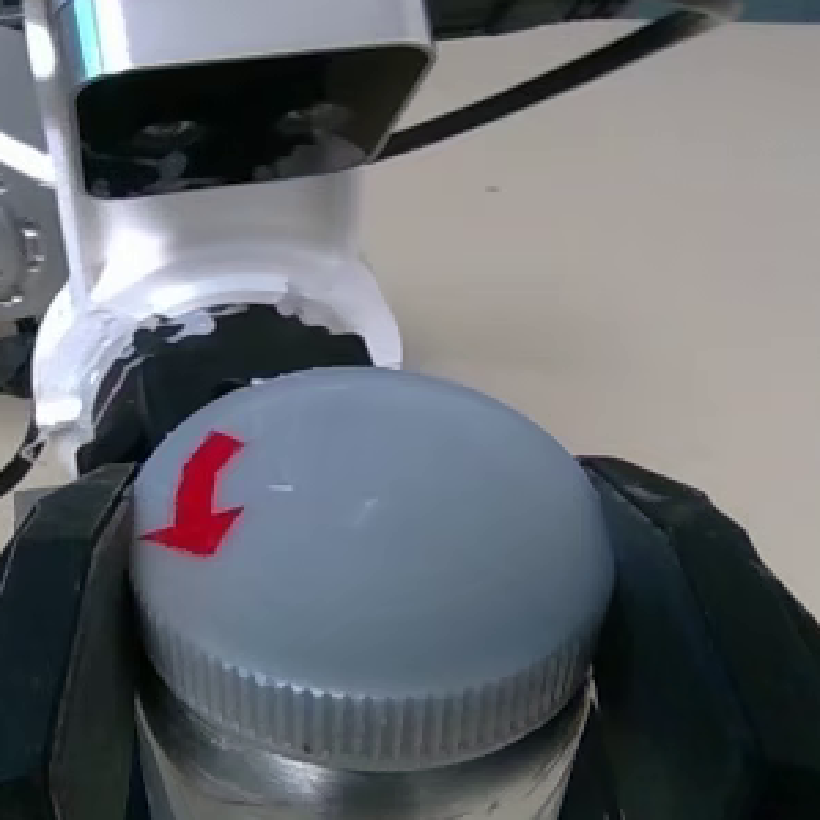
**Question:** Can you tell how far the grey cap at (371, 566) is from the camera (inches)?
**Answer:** The grey cap at (371, 566) appears at a camera distance of 3.8 in.

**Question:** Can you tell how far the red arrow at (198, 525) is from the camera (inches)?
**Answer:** The red arrow at (198, 525) appears at a camera distance of 4.1 in.

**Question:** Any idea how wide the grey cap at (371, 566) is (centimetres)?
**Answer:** The span of the grey cap at (371, 566) from edge to edge is 4.5 cm.

